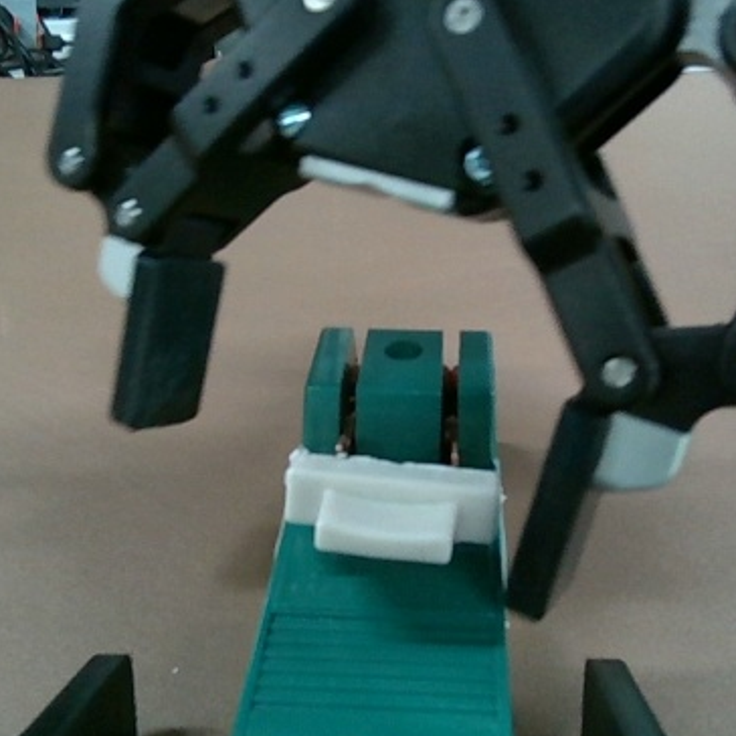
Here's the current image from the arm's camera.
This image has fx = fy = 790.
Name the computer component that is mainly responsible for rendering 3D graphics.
The graphics processing unit (GPU)
How much should the claw move across and up or down to aim at the point at (383,668), in mm?
right 7 mm, up 24 mm
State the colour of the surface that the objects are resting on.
The surface is brown.
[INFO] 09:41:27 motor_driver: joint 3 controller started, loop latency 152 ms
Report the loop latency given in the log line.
152 ms
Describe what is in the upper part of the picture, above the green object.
It is a black robotic gripper with jointed fingers.
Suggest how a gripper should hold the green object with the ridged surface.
Grip it gently by both sides.
